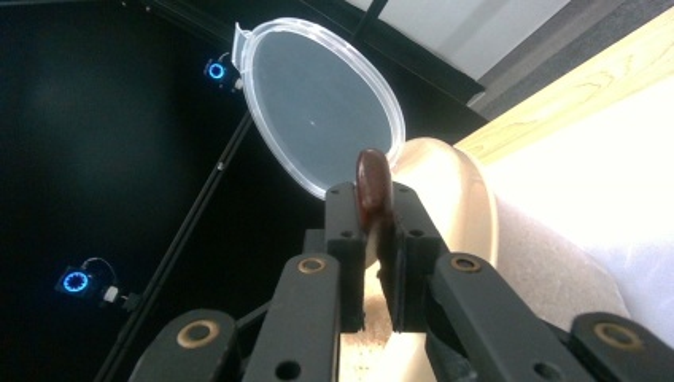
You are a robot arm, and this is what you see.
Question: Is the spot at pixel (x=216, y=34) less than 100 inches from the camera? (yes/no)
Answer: Yes.

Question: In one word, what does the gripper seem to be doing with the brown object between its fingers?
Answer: Holding

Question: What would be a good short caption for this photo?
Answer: Robot gripper holding a brown object

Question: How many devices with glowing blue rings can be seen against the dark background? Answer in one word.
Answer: Two

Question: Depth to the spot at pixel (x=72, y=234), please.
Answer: Maybe 40.0 inches.

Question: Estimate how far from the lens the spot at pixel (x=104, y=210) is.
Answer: About 42.0 inches.

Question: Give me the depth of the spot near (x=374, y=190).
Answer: 3.4 inches or so.

